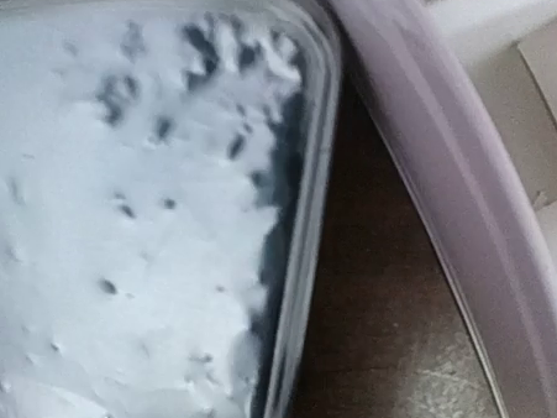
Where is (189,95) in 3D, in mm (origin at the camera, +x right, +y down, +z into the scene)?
(-23, -30, 106)

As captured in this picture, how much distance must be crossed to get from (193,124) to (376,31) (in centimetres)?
5.7

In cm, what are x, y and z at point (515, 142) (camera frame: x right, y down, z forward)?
(6.3, -1.8, 9.8)

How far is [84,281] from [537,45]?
137mm

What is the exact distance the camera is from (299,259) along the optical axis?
10.3cm

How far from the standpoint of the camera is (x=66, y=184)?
11.0cm

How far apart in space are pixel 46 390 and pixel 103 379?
0.082ft

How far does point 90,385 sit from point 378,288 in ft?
0.30

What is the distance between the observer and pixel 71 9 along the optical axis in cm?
11.0

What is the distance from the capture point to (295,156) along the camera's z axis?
0.10 meters

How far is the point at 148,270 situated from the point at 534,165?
4.27 inches

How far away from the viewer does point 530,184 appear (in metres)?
0.10

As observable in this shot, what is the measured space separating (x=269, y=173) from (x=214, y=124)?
0.02 meters

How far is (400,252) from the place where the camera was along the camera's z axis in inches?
4.16

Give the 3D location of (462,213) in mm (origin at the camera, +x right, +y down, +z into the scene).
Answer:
(33, 1, 70)

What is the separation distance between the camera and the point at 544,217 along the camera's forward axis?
91 mm

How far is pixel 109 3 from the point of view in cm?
10.8

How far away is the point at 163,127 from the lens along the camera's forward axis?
10.6cm
